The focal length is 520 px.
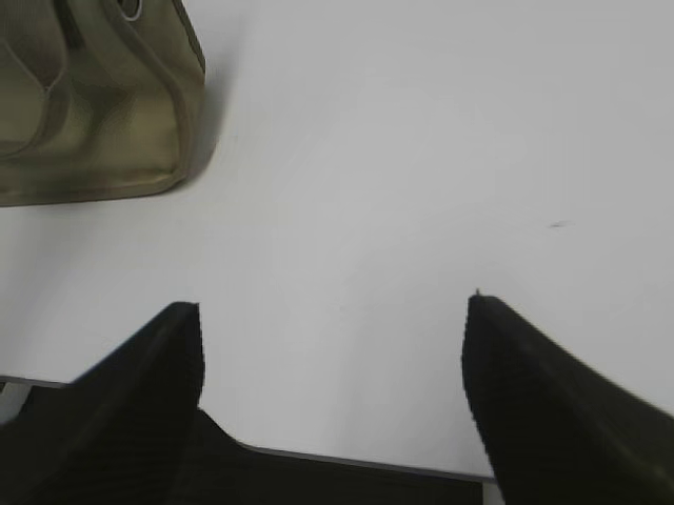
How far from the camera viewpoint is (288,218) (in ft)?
1.339

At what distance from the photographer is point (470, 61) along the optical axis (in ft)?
1.575

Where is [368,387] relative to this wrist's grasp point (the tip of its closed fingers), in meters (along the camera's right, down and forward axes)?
(0.019, 0.073, 0.210)

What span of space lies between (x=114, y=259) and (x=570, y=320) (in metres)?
0.335

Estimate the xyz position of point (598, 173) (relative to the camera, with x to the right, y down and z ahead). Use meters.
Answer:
(0.199, -0.046, 0.400)

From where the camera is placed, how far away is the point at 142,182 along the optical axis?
0.425 metres

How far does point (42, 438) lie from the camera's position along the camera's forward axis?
6.9 centimetres

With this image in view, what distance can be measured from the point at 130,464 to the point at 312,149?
37.7 centimetres

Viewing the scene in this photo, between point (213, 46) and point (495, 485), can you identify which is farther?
point (213, 46)

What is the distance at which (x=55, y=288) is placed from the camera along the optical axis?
1.302 feet

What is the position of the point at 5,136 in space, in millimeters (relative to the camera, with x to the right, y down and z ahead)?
(-247, -72, 386)

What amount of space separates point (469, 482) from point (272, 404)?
12.6 cm

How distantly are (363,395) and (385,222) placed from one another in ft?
0.433

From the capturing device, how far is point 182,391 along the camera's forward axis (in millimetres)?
107

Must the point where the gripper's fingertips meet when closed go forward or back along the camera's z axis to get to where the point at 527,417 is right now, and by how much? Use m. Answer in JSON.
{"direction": "back", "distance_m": 0.033}

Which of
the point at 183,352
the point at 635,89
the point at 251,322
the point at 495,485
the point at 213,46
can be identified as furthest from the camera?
the point at 213,46

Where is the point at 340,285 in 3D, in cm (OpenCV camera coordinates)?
(0.1, 3.8, 37.2)

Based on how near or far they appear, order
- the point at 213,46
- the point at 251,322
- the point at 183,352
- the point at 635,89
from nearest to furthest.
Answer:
the point at 183,352 → the point at 251,322 → the point at 635,89 → the point at 213,46

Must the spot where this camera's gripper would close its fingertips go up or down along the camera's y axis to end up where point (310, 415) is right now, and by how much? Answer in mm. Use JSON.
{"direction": "down", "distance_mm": 89}

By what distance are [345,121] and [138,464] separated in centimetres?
39.8

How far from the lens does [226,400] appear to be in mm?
336

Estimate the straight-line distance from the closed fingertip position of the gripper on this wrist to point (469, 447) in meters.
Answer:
0.225

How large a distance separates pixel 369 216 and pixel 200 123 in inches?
7.43

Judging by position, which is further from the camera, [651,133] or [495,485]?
[651,133]

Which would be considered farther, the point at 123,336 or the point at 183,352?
the point at 123,336

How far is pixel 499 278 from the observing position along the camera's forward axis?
362mm

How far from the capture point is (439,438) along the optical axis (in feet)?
1.019
